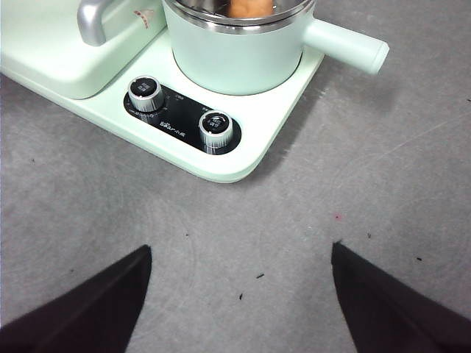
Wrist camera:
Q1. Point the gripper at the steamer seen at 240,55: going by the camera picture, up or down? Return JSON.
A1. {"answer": "up"}

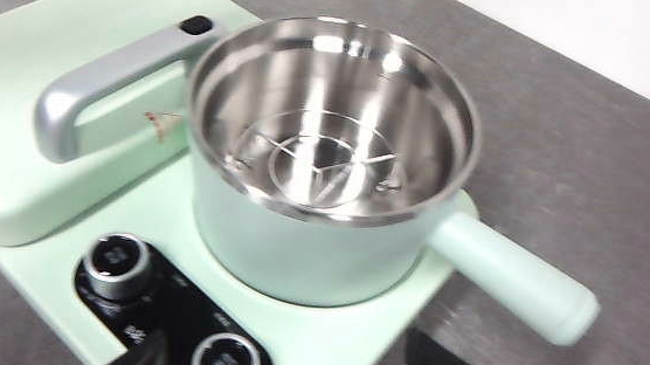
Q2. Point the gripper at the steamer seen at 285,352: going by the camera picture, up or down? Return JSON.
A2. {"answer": "down"}

